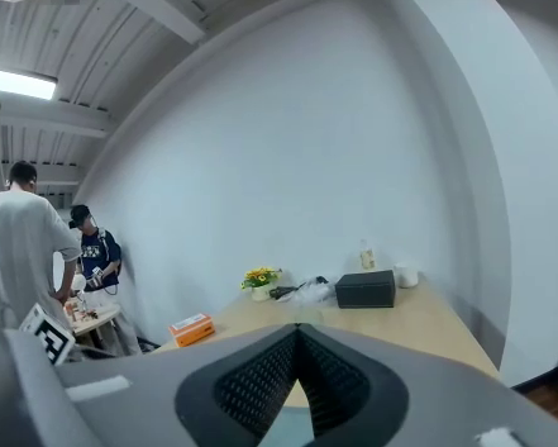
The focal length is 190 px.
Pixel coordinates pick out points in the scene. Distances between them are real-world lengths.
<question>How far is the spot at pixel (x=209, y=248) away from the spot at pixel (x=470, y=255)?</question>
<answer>approximately 156.9cm</answer>
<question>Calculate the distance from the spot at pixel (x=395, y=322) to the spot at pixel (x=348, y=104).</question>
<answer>approximately 100.9cm</answer>
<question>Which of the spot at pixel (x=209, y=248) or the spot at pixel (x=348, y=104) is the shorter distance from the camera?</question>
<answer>the spot at pixel (x=348, y=104)</answer>
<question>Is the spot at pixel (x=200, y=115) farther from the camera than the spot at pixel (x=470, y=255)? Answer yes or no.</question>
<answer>yes</answer>
